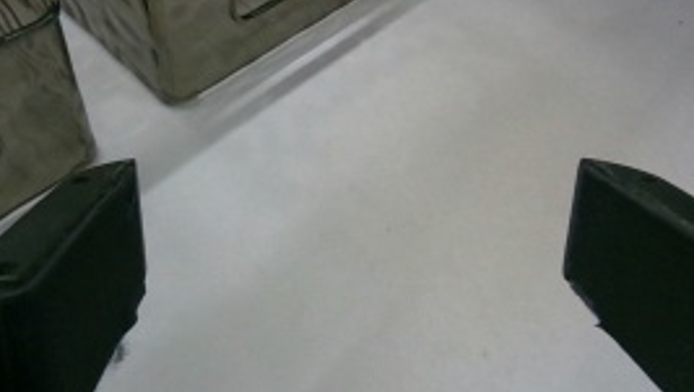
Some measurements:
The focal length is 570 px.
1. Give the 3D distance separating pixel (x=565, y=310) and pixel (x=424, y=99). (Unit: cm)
Somewhere around 10.9 centimeters.
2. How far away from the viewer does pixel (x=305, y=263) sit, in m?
Somewhere near 0.213 meters.
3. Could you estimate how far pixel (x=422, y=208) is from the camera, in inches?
I'd estimate 9.2 inches.
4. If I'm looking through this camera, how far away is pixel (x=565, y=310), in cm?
Looks like 21.9 centimeters.
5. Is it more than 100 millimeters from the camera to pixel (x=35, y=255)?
No.
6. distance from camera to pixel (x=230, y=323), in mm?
Approximately 197 millimeters.
